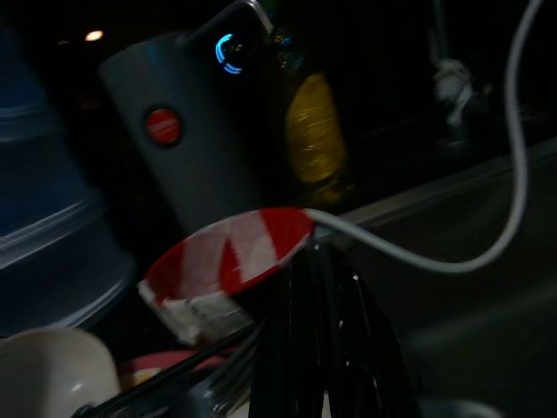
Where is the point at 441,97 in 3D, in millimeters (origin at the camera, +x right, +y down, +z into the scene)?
(214, -150, 471)

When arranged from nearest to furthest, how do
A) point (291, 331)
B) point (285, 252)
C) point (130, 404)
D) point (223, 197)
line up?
1. point (291, 331)
2. point (130, 404)
3. point (285, 252)
4. point (223, 197)

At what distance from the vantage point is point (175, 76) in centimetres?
34.8

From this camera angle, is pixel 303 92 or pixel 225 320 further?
pixel 303 92

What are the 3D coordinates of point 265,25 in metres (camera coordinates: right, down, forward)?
(-0.014, -0.156, 0.299)

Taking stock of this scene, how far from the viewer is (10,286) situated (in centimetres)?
31.9

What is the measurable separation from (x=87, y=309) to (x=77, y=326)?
18mm

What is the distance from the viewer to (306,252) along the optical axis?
9.9cm

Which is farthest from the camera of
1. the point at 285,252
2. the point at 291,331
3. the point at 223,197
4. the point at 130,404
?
the point at 223,197

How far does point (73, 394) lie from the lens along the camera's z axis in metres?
0.219

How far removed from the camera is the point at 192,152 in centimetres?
37.2

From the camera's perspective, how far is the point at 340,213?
44.8cm

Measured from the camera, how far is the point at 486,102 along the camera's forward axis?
42.7cm

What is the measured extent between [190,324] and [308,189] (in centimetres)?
29.3

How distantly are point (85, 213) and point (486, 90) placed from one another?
482mm

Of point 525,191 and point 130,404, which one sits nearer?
point 130,404

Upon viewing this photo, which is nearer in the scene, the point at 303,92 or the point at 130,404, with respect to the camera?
the point at 130,404

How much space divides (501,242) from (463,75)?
211mm

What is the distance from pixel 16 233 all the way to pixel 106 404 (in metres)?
0.213

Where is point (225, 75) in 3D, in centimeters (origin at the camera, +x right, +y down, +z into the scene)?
(-6.6, -15.9, 41.9)

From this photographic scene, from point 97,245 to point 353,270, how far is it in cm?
39.0

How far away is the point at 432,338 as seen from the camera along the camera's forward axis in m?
0.450

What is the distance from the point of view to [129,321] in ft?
1.101
